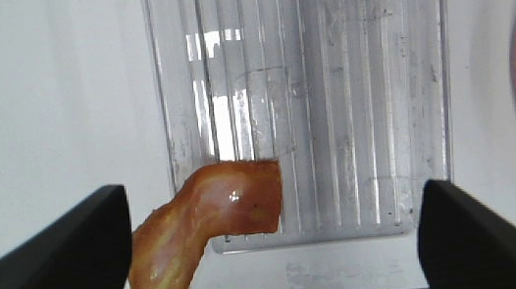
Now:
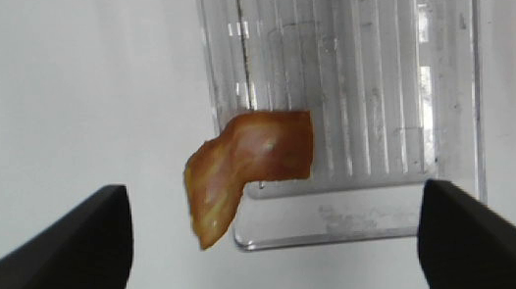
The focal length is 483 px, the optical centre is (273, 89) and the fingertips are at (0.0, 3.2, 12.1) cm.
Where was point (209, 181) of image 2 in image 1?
[156, 254]
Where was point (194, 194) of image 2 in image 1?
[135, 274]
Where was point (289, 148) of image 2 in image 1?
[256, 200]
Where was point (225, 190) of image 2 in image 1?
[177, 259]
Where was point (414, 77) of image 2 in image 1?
[387, 125]
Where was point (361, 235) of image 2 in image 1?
out of view
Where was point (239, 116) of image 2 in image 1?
[203, 167]
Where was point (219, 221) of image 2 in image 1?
out of view
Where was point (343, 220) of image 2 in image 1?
[310, 282]
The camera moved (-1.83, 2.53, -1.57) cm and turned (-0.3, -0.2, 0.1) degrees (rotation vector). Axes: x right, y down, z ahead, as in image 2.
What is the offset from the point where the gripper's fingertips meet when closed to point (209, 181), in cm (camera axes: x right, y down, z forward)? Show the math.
Match in image 1: (156, 254)
Lens distortion: small
Corrected for the turn = (156, 254) rotated by (0.3, 0.2, -0.1) degrees = (158, 251)
Parallax in y = 251 - 181 = 70 px
Pixels from centre = 251 - 89 = 162 px
Depth = (focal length * move down - pixels from centre * move ahead) / parallax = (483 * 2.53 - 162 * (-1.57)) / 70 = (1221.99 - (-254.34)) / 70 = 1476.33 / 70 = 21.1 cm
Right of the camera = (x - centre x) * depth / focal length = (209 - 273) * 21.1 / 483 = -2.8 cm
Down from the camera = (y - centre y) * depth / focal length = (181 - 89) * 21.1 / 483 = 4.0 cm
From the fingertips = (right, down, depth) - fingertips = (-2.8, 4.0, 21.1) - (0.0, 3.2, 12.1) = (-2.8, 0.8, 9.0) cm
Between the fingers? no
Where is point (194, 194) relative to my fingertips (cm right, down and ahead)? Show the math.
Match in image 1: (135, 274)
Lens distortion: small
Corrected for the turn = (135, 274) rotated by (0.3, 0.2, -0.1) degrees = (137, 271)
Parallax in y = 271 - 194 = 77 px
Pixels from centre = 271 - 89 = 182 px
Depth = (focal length * move down - pixels from centre * move ahead) / parallax = (483 * 2.53 - 182 * (-1.57)) / 77 = (1221.99 - (-285.74)) / 77 = 1507.73 / 77 = 19.6 cm
Right of the camera = (x - centre x) * depth / focal length = (194 - 273) * 19.6 / 483 = -3.2 cm
Down from the camera = (y - centre y) * depth / focal length = (194 - 89) * 19.6 / 483 = 4.3 cm
From the fingertips = (right, down, depth) - fingertips = (-3.2, 4.3, 19.6) - (0.0, 3.2, 12.1) = (-3.2, 1.1, 7.5) cm
Between the fingers? no
